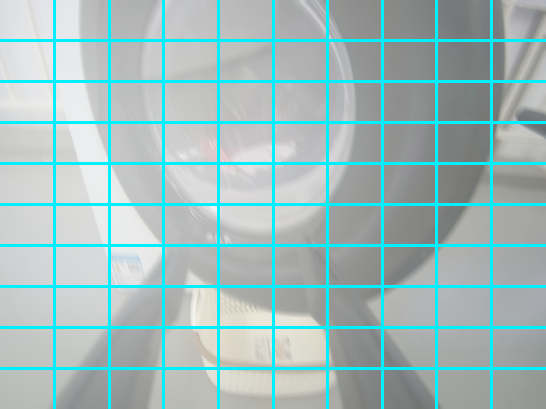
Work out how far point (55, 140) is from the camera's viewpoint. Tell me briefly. Estimated at 1.11 m.
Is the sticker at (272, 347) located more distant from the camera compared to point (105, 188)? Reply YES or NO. YES
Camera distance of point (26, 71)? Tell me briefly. Around 0.95 m.
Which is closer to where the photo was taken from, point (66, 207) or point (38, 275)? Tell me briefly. Pretty sure it's point (38, 275).
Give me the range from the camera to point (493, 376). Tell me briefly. Estimated at 0.58 m.
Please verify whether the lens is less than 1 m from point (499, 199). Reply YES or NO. NO
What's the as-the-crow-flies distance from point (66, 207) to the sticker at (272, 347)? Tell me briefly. ~0.82 m
